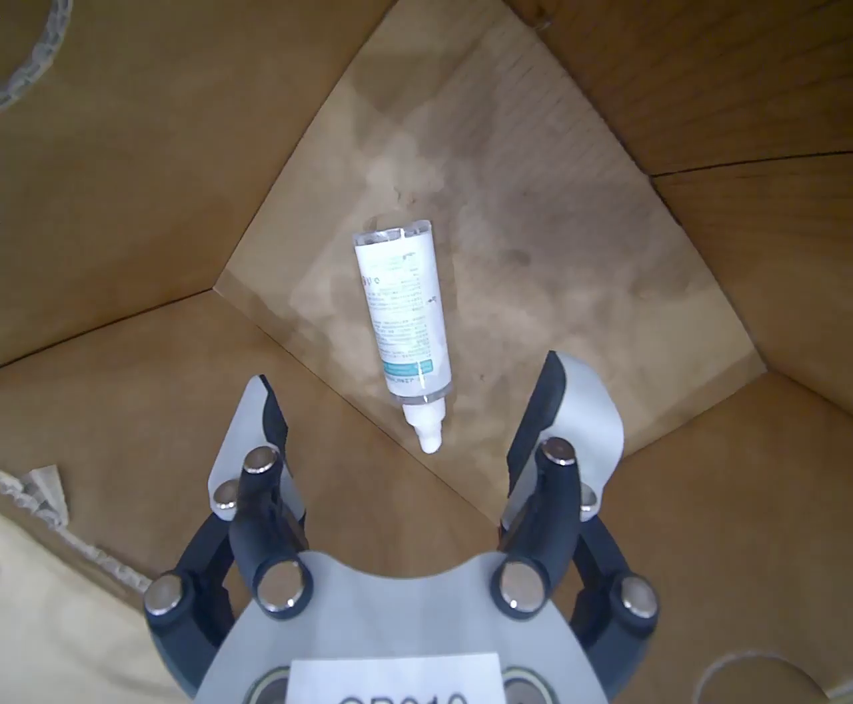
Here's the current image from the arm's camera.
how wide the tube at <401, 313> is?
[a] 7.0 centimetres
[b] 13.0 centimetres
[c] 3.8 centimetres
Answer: [c]
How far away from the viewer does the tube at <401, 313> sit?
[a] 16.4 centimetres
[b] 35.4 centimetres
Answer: [a]
